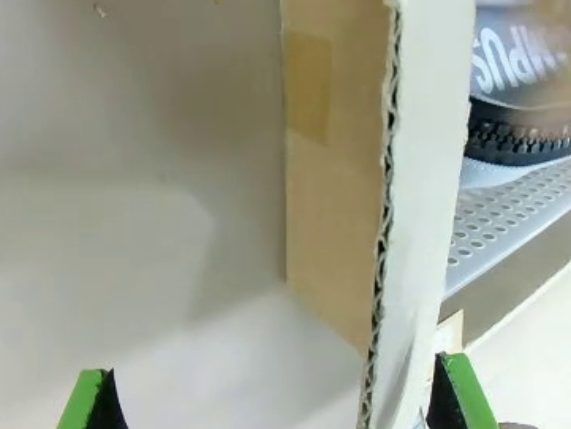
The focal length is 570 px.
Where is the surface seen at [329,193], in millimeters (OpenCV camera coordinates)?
(20, -9, 260)

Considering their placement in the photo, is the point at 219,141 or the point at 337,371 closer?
the point at 219,141

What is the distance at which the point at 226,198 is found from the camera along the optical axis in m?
0.273

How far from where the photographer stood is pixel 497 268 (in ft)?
1.059

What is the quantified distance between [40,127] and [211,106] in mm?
77

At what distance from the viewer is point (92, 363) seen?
0.848 feet

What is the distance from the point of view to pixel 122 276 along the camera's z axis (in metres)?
0.251

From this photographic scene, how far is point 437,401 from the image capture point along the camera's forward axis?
13.4cm

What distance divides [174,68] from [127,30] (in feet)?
0.090

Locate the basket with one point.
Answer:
[516, 197]

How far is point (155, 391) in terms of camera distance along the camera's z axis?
0.292 metres

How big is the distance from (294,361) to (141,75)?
212 millimetres

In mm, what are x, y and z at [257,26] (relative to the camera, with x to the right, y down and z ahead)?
(-12, -84, 247)

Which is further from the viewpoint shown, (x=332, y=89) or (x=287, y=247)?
(x=287, y=247)

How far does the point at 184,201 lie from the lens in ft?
0.846

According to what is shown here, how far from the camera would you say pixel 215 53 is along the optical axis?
9.41 inches

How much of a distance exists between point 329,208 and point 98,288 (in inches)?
4.37

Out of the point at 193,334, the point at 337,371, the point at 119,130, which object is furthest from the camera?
the point at 337,371
